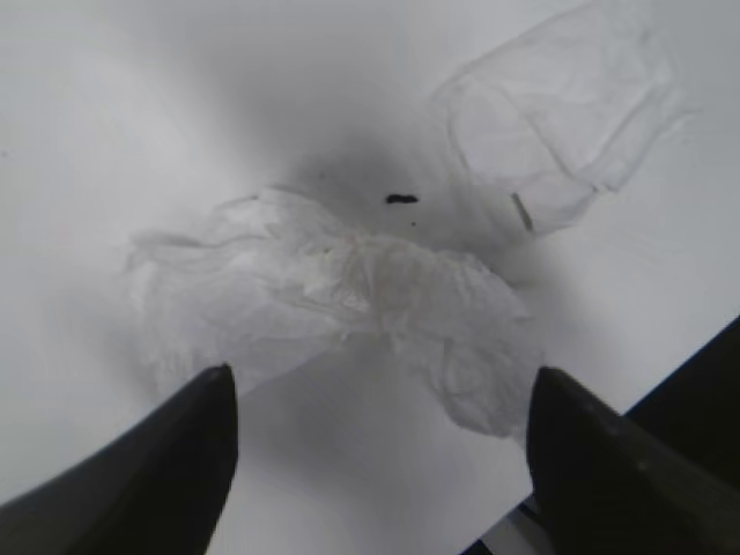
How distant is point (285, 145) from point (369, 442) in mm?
106

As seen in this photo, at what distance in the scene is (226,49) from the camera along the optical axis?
6.26 inches

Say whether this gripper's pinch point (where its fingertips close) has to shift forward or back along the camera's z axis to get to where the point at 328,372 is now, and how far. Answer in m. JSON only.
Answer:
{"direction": "forward", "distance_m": 0.068}

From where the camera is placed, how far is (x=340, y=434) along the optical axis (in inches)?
7.67

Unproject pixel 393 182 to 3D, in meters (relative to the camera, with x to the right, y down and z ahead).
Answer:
(0.008, -0.024, 0.180)

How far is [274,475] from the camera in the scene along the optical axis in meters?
0.191

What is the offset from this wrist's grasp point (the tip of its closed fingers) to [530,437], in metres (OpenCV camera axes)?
(0.032, 0.006, 0.001)

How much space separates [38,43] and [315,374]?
0.121m

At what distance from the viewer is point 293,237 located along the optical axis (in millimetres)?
168

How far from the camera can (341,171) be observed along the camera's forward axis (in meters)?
0.175

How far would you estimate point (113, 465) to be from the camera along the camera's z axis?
3.21 inches

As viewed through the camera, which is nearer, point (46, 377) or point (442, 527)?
point (46, 377)

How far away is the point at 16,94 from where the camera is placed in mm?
147

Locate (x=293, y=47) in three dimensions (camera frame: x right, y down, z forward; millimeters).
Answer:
(-22, -61, 164)

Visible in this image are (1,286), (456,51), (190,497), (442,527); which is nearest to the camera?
(190,497)

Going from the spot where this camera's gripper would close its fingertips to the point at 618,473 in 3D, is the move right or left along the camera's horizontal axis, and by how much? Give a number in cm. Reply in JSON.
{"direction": "right", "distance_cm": 3.3}

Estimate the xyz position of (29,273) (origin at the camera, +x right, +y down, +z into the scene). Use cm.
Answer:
(-9.3, 0.4, 15.7)

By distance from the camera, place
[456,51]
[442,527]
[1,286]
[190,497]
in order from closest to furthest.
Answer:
[190,497] < [1,286] < [456,51] < [442,527]

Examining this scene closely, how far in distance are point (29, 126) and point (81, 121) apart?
12 millimetres

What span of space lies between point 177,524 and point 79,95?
0.375ft

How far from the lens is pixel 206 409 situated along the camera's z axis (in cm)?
10.1

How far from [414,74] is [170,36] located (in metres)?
0.071

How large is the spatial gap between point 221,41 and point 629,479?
0.143m

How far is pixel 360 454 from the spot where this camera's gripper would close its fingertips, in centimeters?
8.8

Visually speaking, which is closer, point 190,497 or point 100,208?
point 190,497

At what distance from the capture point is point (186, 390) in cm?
10.6

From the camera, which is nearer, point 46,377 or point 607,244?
point 46,377
